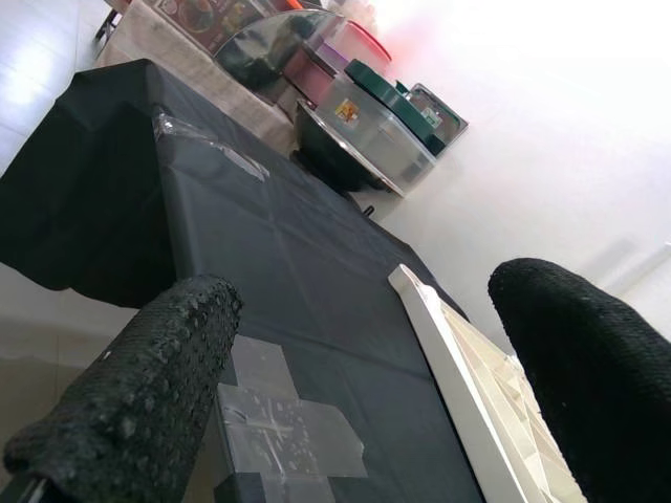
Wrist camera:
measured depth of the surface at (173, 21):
109.5 cm
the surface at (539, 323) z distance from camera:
8.3 cm
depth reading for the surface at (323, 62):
137.3 cm
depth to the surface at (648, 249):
90.2 cm
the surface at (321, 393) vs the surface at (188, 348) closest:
the surface at (188, 348)
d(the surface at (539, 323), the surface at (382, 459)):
29.2 cm
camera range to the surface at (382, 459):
33.4 cm
